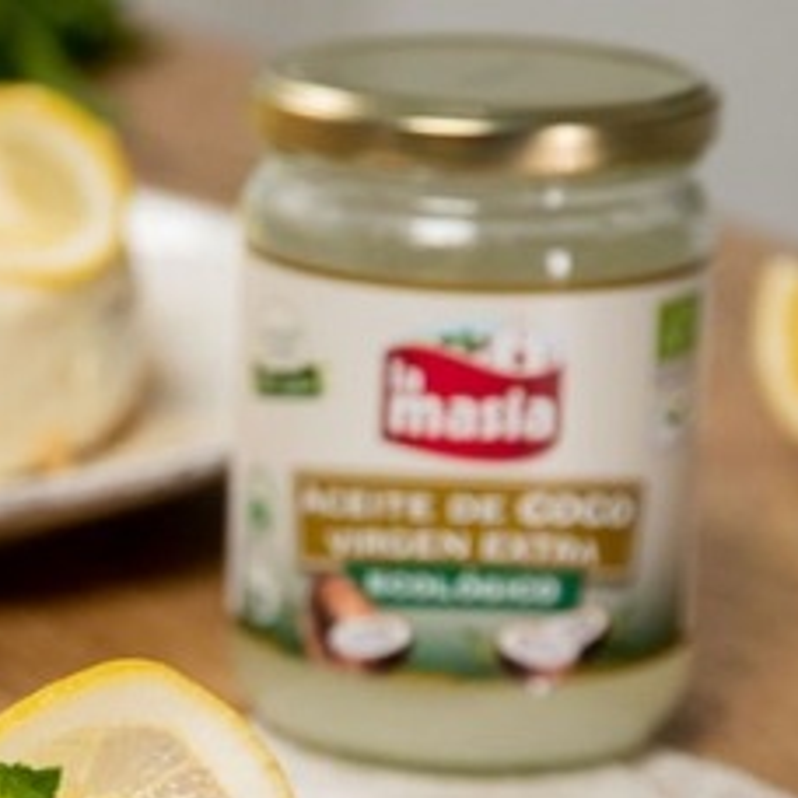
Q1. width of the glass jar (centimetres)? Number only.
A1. 7.5

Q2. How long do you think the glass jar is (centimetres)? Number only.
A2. 12.2

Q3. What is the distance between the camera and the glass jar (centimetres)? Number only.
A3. 78.0

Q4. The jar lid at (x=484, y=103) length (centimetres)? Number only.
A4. 7.6

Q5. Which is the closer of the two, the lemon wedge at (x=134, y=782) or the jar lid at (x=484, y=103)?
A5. lemon wedge

